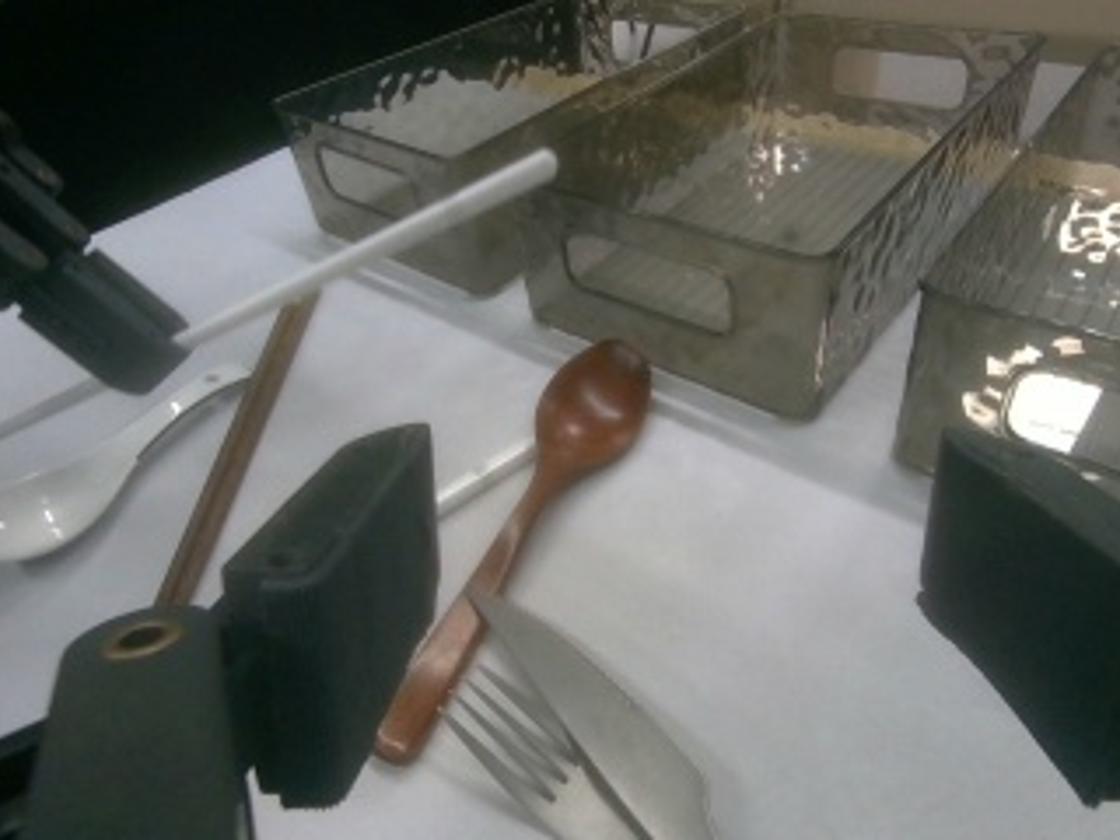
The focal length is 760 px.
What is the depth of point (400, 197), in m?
0.386
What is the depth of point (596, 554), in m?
0.267
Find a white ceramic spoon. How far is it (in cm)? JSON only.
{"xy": [33, 516], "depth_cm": 30.7}
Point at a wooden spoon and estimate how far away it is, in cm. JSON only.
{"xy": [593, 400], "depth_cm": 29.6}
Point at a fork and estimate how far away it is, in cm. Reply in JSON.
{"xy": [526, 754], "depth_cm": 21.5}
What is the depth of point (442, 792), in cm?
21.0
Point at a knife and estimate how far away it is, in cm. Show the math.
Position in the image: (652, 778)
Opposite edges: (571, 732), (620, 692)
Apparent span = sqrt((620 - 571)^2 + (732 - 692)^2) = 63 px
Real span: about 1.7 cm
Depth = focal length * real span / apparent span = 760 * 1.7 / 63 = 20.5 cm
